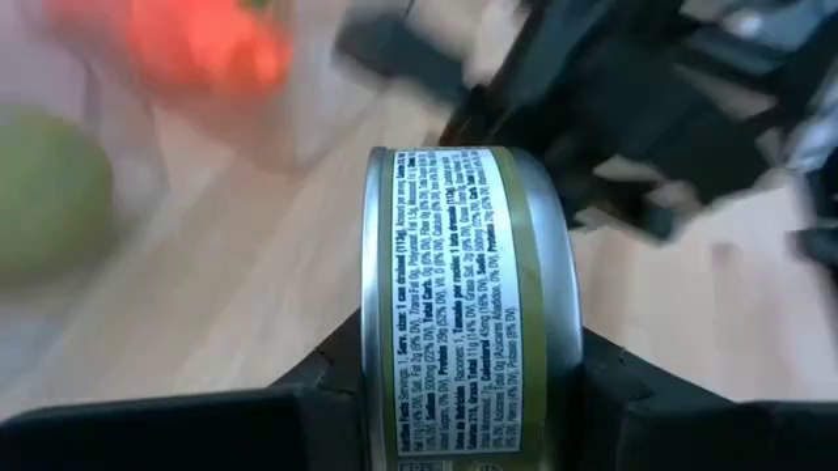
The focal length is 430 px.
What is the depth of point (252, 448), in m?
0.036
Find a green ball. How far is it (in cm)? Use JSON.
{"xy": [56, 174], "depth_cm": 17.3}
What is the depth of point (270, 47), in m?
0.231
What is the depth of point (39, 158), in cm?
16.7
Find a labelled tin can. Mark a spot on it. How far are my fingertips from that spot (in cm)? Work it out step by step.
Where the fingertips would meet: at (461, 314), depth ≈ 11.0 cm
Labelled tin can: at (473, 321), depth ≈ 7.2 cm
Forward = object depth - fingertip depth = 7.2 - 11.0 = -3.8 cm
Right of the fingertips ≈ -0.2 cm
Down from the fingertips ≈ -0.5 cm
Distance = √(forward² + right² + down²) = √((-3.8)² + (-0.2)² + (-0.5)²) = 3.8 cm
